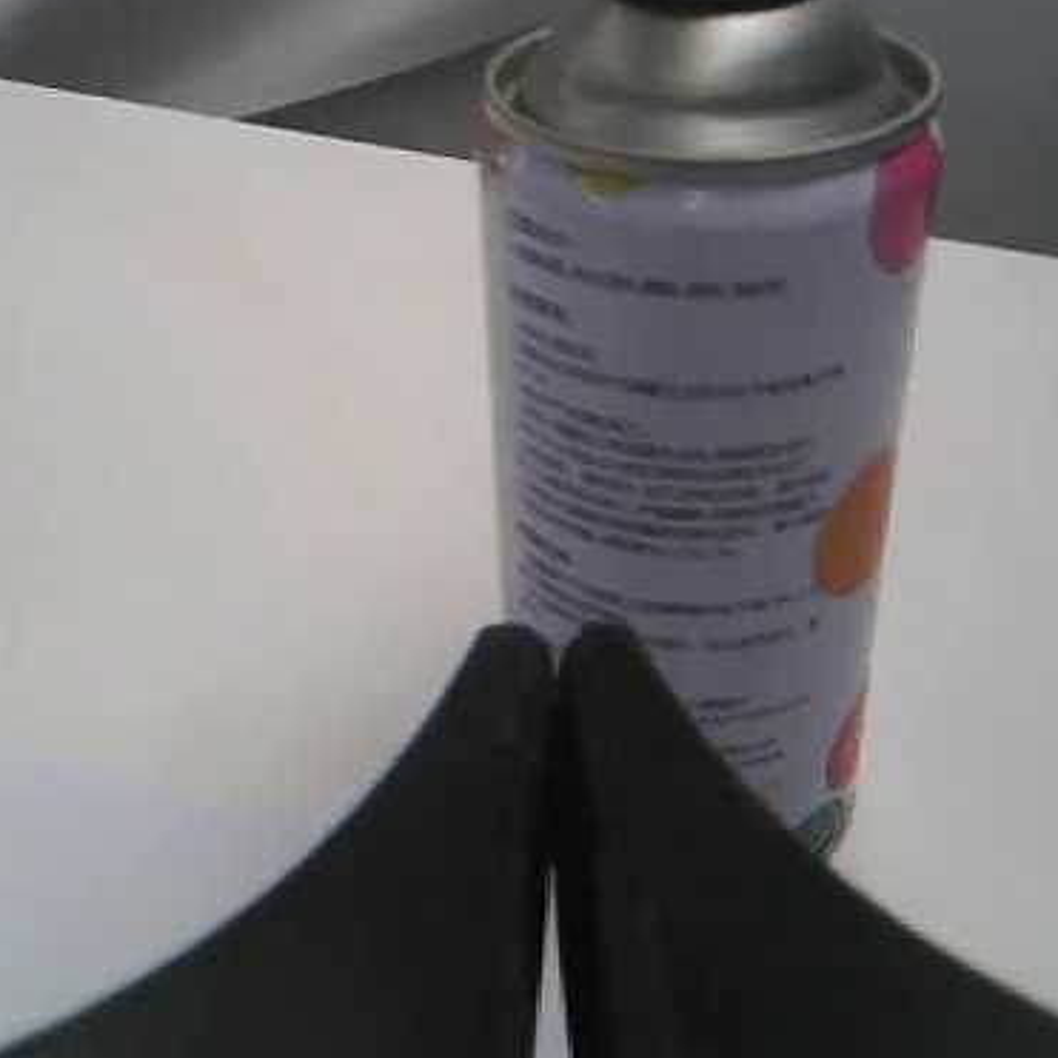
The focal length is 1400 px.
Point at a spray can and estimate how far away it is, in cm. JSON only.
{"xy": [711, 158], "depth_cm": 15.8}
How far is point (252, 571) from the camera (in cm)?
30.3
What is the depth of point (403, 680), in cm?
27.3
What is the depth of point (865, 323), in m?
0.171
